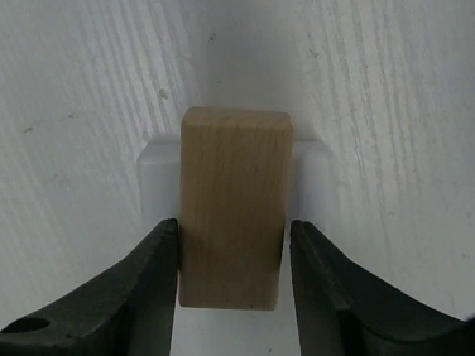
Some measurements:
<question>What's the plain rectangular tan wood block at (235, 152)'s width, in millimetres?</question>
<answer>Roughly 29 mm.</answer>
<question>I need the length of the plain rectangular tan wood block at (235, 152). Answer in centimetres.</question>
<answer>It's 5.9 cm long.</answer>
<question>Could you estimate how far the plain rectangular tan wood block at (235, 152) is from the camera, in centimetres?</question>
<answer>Looks like 13.3 cm.</answer>
